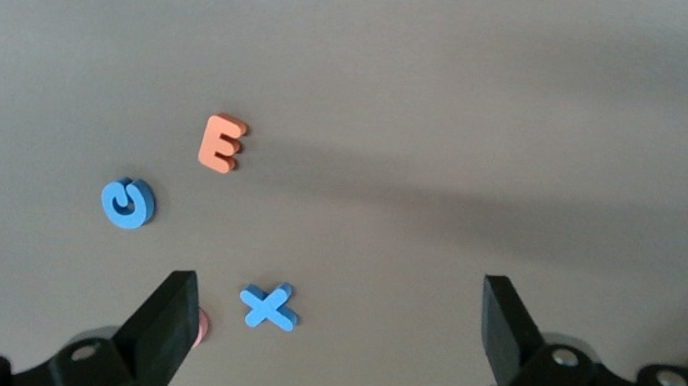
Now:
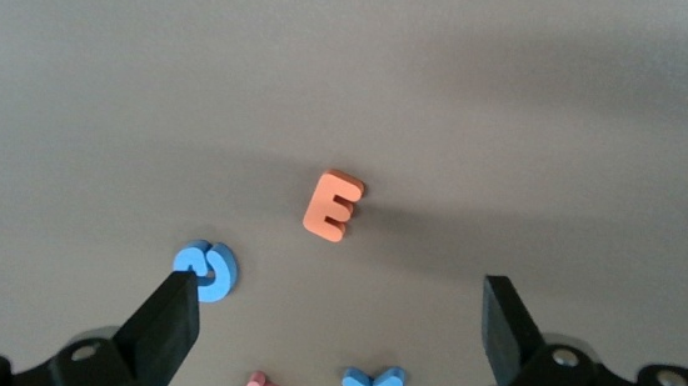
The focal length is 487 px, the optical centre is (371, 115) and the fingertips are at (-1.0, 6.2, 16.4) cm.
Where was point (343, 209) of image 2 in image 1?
[228, 145]
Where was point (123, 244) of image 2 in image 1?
[62, 183]
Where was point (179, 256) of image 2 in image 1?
[104, 190]
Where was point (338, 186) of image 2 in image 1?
[223, 126]
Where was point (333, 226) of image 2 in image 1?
[222, 160]
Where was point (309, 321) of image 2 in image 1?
[212, 243]
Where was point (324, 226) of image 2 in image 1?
[215, 160]
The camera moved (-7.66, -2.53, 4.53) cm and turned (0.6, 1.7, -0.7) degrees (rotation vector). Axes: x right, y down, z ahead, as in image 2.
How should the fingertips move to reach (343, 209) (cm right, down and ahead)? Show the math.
In image 1: (228, 145)
Lens distortion: small
Without the rotation = (228, 145) rotated by (-0.6, -1.7, 0.7) degrees = (212, 149)
Disparity in x = 212 − 343 = -131 px
Pixels from centre = 212 − 371 = -159 px
Depth = (focal length × move right − pixels from centre × move ahead) ÷ disparity = (487 × (-7.66) − (-159) × 4.53) ÷ (-131) = (-3730.42 − (-720.27)) ÷ (-131) = -3010.15 ÷ (-131) = 23.0 cm
Right of the camera = (x − centre x) × depth ÷ focal length = (343 − 371) × 23.0 ÷ 487 = -1.3 cm
Down from the camera = (y − centre y) × depth ÷ focal length = (209 − 115) × 23.0 ÷ 487 = 4.4 cm
Offset = (right, down, depth) − fingertips = (-1.3, 4.4, 23.0) − (-1.0, 6.2, 16.4) = (-0.3, -1.8, 6.6) cm
Between the fingers? no
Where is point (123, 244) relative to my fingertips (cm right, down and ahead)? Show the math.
In image 1: (62, 183)
Lens distortion: small
Without the rotation = (62, 183) rotated by (-0.6, -1.7, 0.7) degrees = (40, 186)
Disparity in x = 40 − 123 = -83 px
Pixels from centre = 40 − 371 = -331 px
Depth = (focal length × move right − pixels from centre × move ahead) ÷ disparity = (487 × (-7.66) − (-331) × 4.53) ÷ (-83) = (-3730.42 − (-1499.43)) ÷ (-83) = -2230.99 ÷ (-83) = 26.9 cm
Right of the camera ≈ -13.9 cm
Down from the camera ≈ 7.2 cm
Offset = (right, down, depth) − fingertips = (-13.9, 7.2, 26.9) − (-1.0, 6.2, 16.4) = (-12.9, 1.0, 10.5) cm
Between the fingers? no
